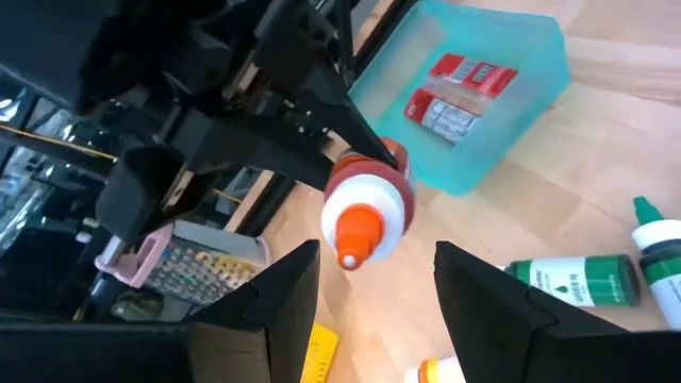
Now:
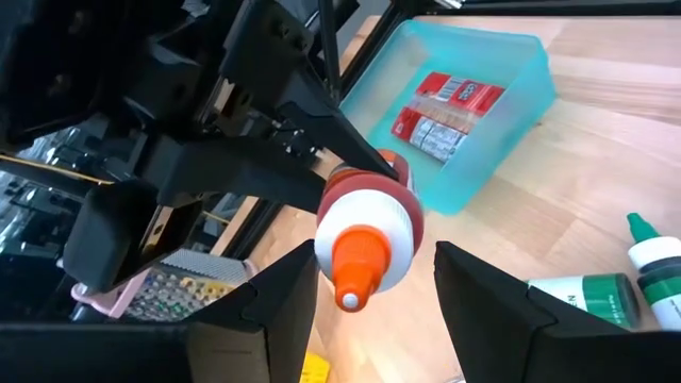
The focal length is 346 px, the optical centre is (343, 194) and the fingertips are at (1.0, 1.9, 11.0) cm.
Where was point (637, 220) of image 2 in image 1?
[643, 204]
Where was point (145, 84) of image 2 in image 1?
[183, 63]
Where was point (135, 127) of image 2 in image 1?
[170, 99]
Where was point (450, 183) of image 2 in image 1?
[460, 165]
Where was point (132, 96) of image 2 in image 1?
[171, 72]
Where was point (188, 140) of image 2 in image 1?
[216, 116]
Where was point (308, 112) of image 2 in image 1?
[324, 100]
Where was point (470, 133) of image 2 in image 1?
[482, 115]
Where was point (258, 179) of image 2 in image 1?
[274, 156]
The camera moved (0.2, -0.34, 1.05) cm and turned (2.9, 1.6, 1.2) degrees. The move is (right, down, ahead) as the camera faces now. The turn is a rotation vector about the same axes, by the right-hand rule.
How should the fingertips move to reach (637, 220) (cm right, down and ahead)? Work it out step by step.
Match in image 1: (643, 204)
Lens distortion: small
Corrected for the turn = (643, 204) rotated by (-2.9, -1.6, -1.2) degrees = (627, 215)
Shift in x = 627 - 637 = -10 px
Pixels from centre = 627 - 343 = 284 px
Depth = (focal length · move right - pixels from centre · move ahead) / shift = (346 · 0.2 - 284 · 1.05) / (-10) = (69.2 - 298.2) / (-10) = -229 / (-10) = 22.9 cm
Right of the camera ≈ 19.8 cm
Down from the camera ≈ 1.7 cm
Offset = (right, down, depth) - fingertips = (19.8, 1.7, 22.9) - (1.0, 1.9, 11.0) = (18.8, -0.2, 11.9) cm
Is that point where the fingertips would close? no
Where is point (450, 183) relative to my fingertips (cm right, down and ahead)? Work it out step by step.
Match in image 1: (460, 165)
Lens distortion: small
Corrected for the turn = (460, 165) rotated by (-2.9, -1.6, -1.2) degrees = (449, 180)
Shift in y = 180 - 183 = -3 px, too small to triangulate
Depth ≈ 33.6 cm
Right of the camera = (x - centre x) · depth / focal length = (450 - 343) · 33.6 / 346 = 10.4 cm
Down from the camera = (y - centre y) · depth / focal length = (183 - 194) · 33.6 / 346 = -1.1 cm
Offset = (right, down, depth) - fingertips = (10.4, -1.1, 33.6) - (1.0, 1.9, 11.0) = (9.4, -3.0, 22.6) cm
Is that point where the fingertips would close? no
